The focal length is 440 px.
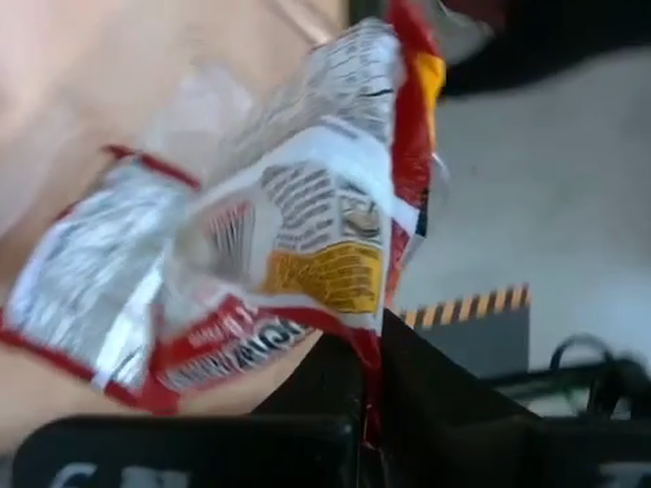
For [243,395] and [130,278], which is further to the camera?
[243,395]

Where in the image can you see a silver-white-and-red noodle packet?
[316,232]

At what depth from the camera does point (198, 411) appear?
31.1 centimetres

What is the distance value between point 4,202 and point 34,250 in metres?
0.031

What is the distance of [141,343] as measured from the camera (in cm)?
24.8

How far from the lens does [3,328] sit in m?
0.232

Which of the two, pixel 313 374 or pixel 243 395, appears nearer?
pixel 313 374

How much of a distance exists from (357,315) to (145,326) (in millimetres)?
195

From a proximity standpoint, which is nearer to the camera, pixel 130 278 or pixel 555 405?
pixel 130 278

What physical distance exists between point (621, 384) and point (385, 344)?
1.292 feet

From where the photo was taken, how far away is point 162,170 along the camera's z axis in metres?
0.258

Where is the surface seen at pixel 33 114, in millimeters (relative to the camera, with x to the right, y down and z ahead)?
(-163, -72, 241)

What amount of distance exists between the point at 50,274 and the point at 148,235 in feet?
0.178

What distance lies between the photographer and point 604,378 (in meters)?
0.385

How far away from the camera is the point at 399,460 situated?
7.4 centimetres

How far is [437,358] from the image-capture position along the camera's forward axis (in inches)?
3.01

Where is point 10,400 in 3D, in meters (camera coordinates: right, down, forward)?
(-0.195, 0.097, 0.265)

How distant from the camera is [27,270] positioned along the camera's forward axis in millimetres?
231
